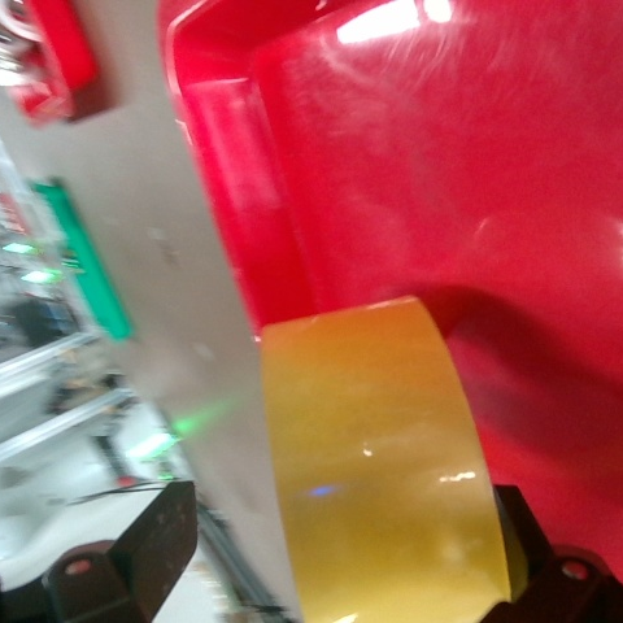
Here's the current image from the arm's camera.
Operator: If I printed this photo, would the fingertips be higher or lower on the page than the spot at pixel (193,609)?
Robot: Higher.
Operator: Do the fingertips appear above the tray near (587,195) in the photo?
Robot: No.
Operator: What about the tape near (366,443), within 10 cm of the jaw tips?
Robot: Yes
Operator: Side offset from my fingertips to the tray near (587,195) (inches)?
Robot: 2 in right.
